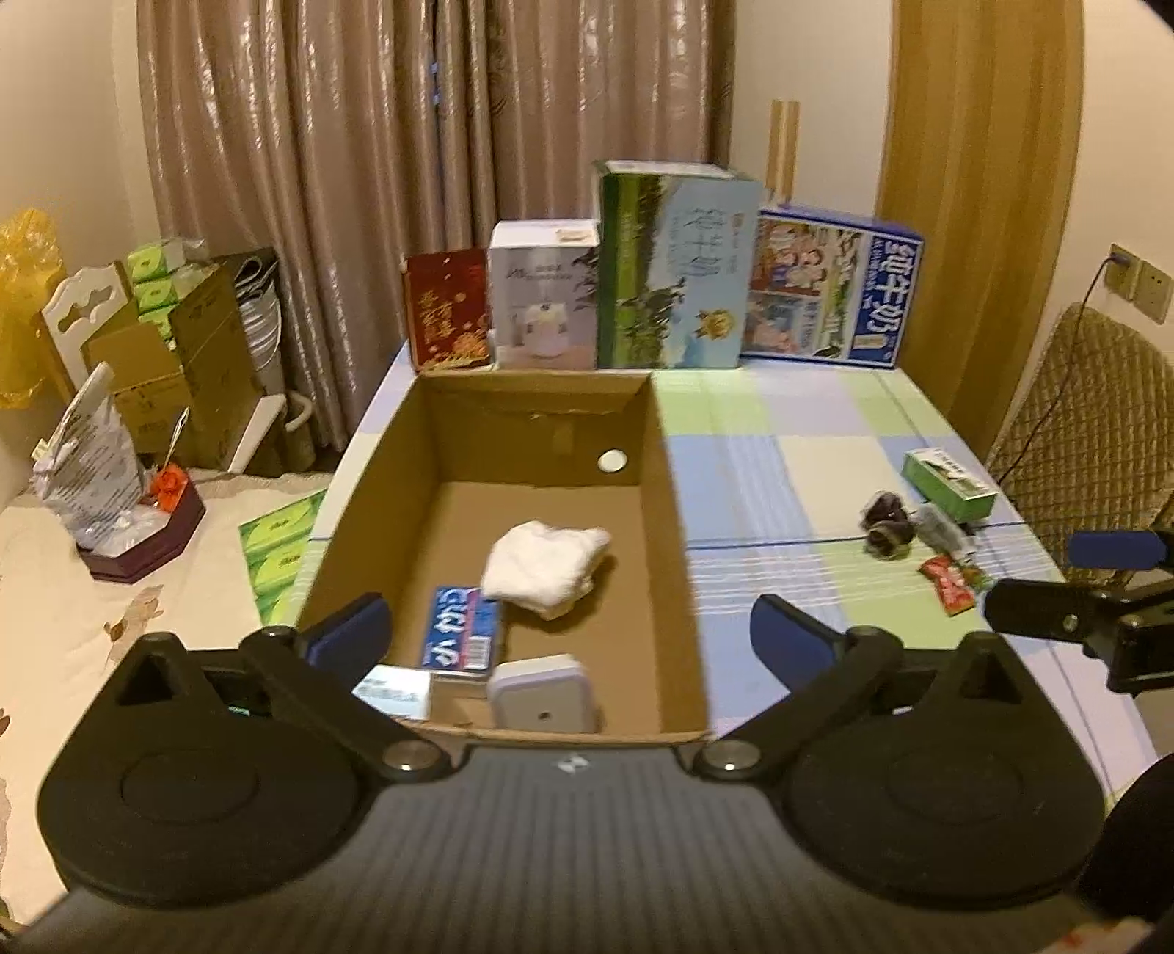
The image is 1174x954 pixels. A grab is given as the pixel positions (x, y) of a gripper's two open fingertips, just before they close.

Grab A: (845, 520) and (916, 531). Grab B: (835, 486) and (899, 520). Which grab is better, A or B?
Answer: A

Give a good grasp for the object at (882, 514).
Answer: [[850, 514], [916, 550]]

